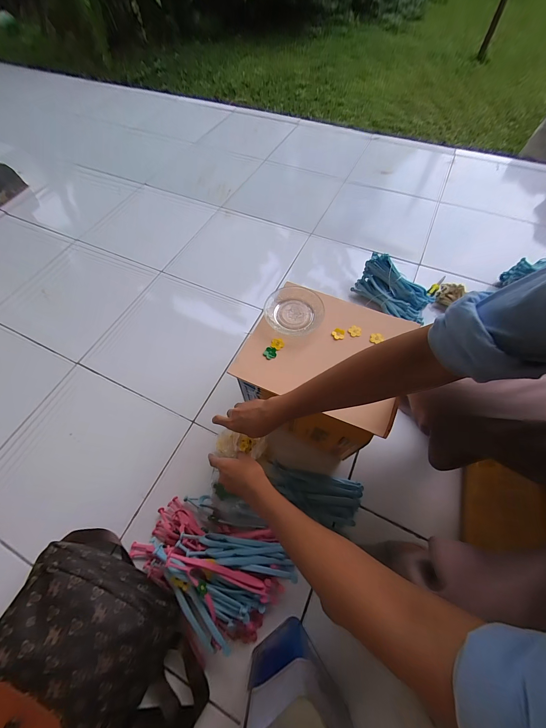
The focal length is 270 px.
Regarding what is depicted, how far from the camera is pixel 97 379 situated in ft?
2.412

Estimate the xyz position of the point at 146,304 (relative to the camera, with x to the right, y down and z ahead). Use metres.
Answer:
(-0.384, -0.180, 0.815)

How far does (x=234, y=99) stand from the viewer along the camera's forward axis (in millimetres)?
2062

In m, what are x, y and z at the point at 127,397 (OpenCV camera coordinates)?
(-0.395, 0.090, 0.730)

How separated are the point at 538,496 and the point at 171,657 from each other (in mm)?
668

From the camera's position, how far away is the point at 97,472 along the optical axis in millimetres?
650

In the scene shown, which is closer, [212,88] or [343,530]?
[343,530]

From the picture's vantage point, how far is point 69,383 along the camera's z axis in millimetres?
735

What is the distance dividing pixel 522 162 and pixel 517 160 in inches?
0.91

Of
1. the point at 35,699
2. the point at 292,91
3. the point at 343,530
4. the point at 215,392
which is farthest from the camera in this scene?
the point at 292,91

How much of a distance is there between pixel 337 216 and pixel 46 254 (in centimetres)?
126.6

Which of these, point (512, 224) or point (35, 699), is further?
point (512, 224)

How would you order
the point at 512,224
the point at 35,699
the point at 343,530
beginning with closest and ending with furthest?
the point at 35,699 → the point at 343,530 → the point at 512,224

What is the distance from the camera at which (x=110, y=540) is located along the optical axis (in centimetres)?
54.6

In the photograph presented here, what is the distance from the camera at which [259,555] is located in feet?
1.688

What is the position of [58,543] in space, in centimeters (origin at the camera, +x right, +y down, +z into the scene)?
(-37.7, 31.6, 47.1)

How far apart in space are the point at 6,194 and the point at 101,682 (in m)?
1.553

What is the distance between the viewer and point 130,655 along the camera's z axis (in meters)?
0.409

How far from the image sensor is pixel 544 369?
0.217 meters

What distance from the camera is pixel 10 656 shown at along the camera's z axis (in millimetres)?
369

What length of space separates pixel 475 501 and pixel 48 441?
38.28 inches

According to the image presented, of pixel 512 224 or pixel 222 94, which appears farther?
pixel 222 94

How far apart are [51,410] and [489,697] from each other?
2.957 feet
